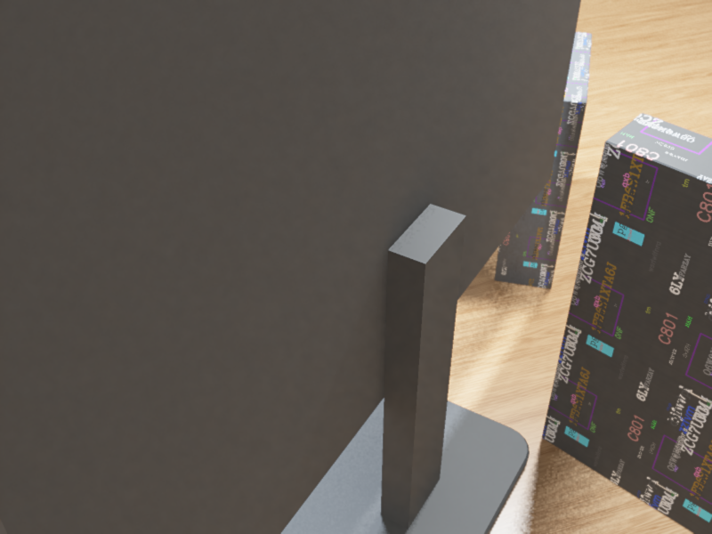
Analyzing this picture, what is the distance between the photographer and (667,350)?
1.981 ft

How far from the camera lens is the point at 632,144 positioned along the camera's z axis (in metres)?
0.55

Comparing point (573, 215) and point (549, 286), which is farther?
point (573, 215)

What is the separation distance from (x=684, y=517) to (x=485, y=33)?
1.357 ft

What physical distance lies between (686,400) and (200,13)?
47.2cm

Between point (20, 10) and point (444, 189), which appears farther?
point (444, 189)

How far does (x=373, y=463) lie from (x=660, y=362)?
0.817 feet

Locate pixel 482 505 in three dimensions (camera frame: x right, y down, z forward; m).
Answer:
(0.102, 0.192, 0.684)

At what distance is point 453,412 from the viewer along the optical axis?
759mm

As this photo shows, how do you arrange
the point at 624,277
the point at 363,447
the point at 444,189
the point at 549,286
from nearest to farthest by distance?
1. the point at 444,189
2. the point at 624,277
3. the point at 363,447
4. the point at 549,286

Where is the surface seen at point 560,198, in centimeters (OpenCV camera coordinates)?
(19.9, -6.6, 82.9)

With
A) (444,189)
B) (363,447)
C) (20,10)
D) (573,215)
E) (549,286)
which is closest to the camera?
(20,10)

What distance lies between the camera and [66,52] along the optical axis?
245mm

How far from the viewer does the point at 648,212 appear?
1.834 feet

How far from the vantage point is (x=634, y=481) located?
694mm

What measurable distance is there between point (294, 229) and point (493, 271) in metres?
0.56

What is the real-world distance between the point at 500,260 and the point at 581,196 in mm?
203

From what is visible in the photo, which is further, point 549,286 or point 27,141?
point 549,286

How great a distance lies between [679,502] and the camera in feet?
2.19

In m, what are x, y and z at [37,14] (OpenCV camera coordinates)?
(-0.087, -0.069, 0.232)

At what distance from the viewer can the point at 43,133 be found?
247 mm

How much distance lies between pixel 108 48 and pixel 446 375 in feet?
1.34

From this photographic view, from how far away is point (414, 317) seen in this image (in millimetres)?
526
